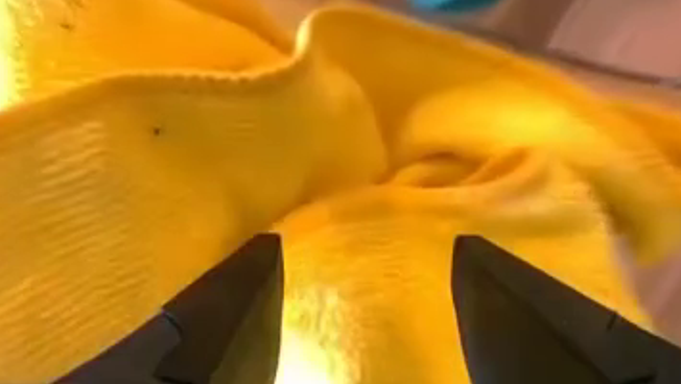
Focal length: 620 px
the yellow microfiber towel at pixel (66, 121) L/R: left
